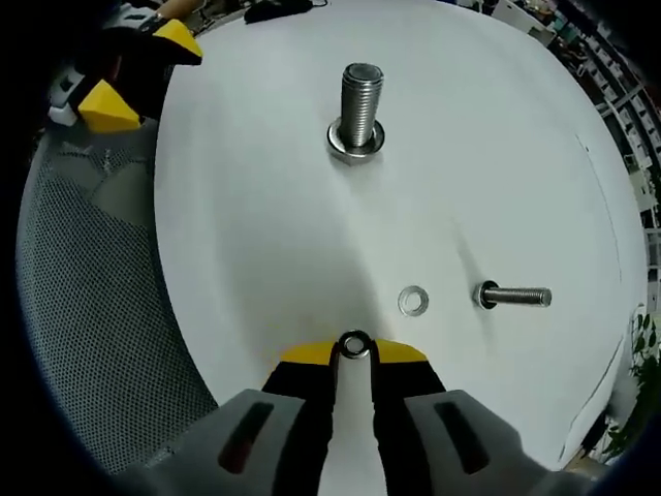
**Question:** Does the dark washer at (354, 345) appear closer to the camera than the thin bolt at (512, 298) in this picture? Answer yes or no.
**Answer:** No

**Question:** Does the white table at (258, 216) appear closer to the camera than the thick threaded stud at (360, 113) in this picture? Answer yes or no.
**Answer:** No

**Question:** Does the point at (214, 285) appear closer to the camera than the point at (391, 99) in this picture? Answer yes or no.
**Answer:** Yes

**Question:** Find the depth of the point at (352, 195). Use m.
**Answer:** Roughly 0.136 meters from the viewpoint.

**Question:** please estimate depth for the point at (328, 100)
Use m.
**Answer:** Looks like 0.149 meters.

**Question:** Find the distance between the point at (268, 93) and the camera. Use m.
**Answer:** It's roughly 0.151 meters from the lens.

